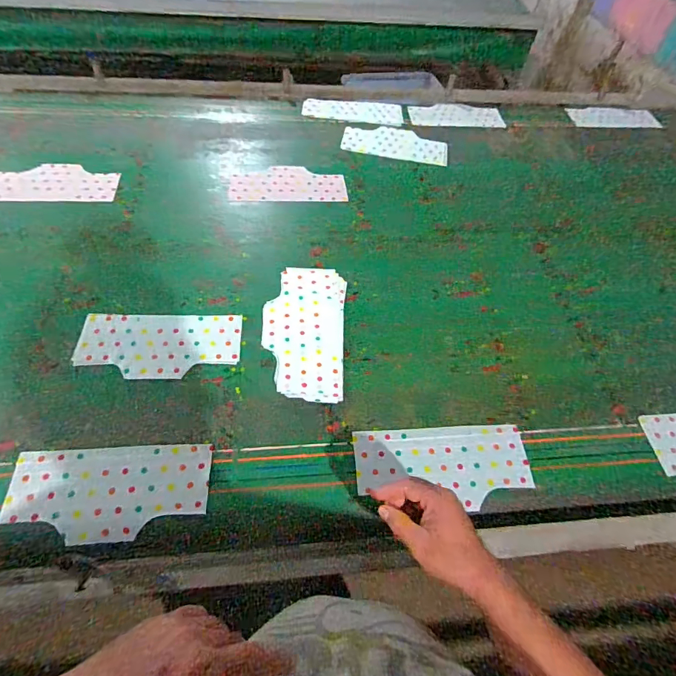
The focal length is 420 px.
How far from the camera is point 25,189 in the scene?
3.303 feet

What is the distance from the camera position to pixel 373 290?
0.918 metres

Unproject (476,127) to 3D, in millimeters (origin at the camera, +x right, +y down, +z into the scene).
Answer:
(421, -638, 1284)

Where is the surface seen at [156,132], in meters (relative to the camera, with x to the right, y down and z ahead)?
(-0.519, -0.587, 1.210)

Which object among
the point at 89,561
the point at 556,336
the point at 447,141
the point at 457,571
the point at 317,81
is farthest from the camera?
the point at 317,81

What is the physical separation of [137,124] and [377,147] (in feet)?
2.283

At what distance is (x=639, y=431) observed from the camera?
0.766 metres

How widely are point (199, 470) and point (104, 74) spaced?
4.250 feet

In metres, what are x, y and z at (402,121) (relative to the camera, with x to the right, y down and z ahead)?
(0.198, -0.668, 1.311)

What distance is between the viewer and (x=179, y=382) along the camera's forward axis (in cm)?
75.1

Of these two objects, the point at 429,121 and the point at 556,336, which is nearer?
the point at 556,336

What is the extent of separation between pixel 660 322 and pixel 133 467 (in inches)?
39.69

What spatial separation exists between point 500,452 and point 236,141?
1.050 metres

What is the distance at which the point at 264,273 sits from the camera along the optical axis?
0.896 meters

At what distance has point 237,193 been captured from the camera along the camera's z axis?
3.455 ft

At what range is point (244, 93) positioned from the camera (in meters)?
1.382

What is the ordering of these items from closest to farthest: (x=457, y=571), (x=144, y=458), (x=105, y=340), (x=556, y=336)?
(x=457, y=571)
(x=144, y=458)
(x=105, y=340)
(x=556, y=336)

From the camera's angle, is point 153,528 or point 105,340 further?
point 105,340

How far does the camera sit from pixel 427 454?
71.2 cm

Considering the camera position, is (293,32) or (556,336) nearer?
(556,336)

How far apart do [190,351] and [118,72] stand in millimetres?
1083

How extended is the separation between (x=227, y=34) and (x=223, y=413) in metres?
1.268

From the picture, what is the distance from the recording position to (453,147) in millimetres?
1240
